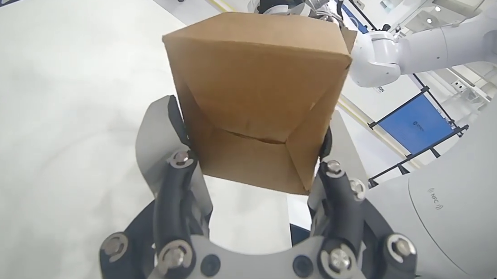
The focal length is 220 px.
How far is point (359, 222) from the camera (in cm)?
7.0
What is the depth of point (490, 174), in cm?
30.2
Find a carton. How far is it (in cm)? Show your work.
Position in the image: (258, 84)
Opposite edges: (173, 78), (332, 112)
Apparent size = √((332 − 173)² + (112 − 78)²) = 163 px
Real size ≈ 6.8 cm
Depth = focal length × real size / apparent size = 220 × 6.8 / 163 = 9.2 cm
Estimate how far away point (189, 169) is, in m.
0.087
